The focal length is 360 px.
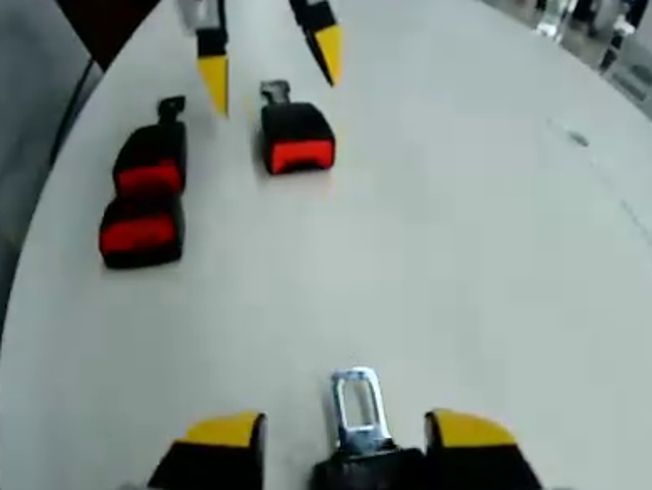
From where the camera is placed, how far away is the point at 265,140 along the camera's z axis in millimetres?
253

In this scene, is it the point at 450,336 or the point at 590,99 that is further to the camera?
the point at 590,99

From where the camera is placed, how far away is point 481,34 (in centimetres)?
66.7

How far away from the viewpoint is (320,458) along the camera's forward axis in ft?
0.464

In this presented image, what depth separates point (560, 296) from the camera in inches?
8.38

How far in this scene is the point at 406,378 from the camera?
0.560 feet

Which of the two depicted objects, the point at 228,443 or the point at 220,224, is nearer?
the point at 228,443

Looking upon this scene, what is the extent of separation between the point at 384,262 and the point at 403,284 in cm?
1.8

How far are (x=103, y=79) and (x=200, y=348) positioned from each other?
40.1cm

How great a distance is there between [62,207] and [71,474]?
0.637 ft

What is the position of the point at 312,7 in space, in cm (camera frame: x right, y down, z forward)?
(-1.0, -16.3, 20.3)

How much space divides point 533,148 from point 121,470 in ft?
1.475

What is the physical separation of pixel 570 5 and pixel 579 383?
6164 mm

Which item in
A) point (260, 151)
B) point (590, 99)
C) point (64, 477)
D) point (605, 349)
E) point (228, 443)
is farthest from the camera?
point (590, 99)

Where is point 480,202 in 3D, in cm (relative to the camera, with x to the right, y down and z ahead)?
(12.3, -3.5, 26.4)

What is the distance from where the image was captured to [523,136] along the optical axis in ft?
1.152

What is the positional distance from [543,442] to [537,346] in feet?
0.203

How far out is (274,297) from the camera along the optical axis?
19.3 centimetres

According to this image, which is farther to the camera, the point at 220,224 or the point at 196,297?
the point at 220,224

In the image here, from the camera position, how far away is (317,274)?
0.206 meters

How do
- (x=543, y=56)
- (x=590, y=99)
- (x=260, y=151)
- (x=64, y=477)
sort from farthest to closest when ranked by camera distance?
(x=543, y=56), (x=590, y=99), (x=260, y=151), (x=64, y=477)

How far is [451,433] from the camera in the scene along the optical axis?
3.37 inches

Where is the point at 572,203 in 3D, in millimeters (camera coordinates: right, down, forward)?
(241, -43, 285)
